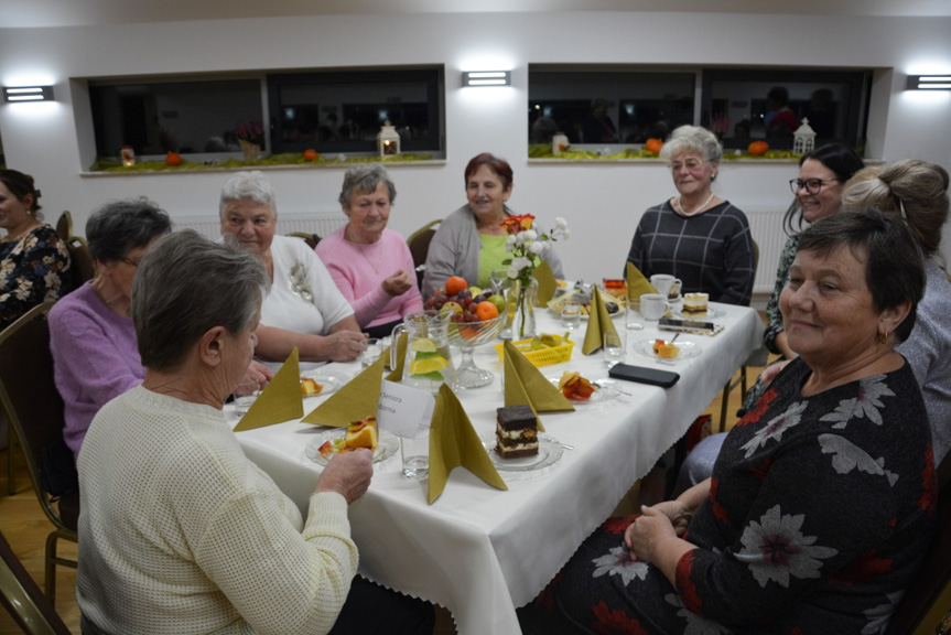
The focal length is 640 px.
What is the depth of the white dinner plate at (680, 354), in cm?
203.1
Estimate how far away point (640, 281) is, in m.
2.496
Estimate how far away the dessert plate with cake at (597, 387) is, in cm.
162.4
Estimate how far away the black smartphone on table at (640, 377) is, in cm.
177.9
